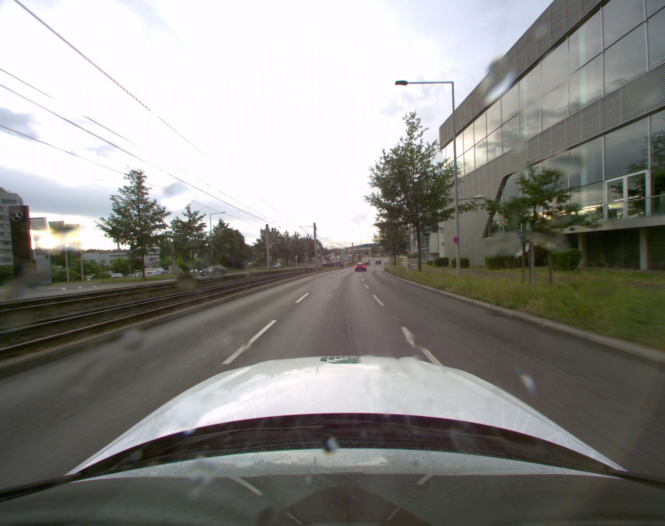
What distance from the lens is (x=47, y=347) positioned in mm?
5062

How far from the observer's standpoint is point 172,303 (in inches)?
415

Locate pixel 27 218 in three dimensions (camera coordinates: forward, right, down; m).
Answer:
(25.63, -31.87, -4.40)

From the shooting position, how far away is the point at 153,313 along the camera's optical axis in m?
8.24

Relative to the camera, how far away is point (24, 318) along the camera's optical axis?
7017 mm

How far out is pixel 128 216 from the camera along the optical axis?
1090 inches

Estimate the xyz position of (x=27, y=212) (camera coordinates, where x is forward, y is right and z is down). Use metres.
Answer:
(25.65, -31.91, -5.04)

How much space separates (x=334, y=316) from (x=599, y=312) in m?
5.89

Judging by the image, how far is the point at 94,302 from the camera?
30.8 ft

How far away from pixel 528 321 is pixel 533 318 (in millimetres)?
136

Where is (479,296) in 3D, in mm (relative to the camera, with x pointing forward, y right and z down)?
(8975, 5125, 1254)

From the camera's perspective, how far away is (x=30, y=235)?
25.9 metres

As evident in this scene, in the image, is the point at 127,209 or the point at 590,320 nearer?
the point at 590,320

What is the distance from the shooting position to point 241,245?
57798mm

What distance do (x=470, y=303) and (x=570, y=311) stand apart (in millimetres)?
3342

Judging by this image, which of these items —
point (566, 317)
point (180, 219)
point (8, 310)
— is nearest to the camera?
point (566, 317)

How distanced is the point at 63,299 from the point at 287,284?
10.6 meters

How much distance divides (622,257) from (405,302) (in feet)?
61.2

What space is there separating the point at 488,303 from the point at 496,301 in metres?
0.32

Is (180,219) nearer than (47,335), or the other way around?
(47,335)

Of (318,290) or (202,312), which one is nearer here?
(202,312)

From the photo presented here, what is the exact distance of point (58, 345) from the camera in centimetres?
496

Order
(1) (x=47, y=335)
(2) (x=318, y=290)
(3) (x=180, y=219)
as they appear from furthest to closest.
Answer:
(3) (x=180, y=219) > (2) (x=318, y=290) > (1) (x=47, y=335)
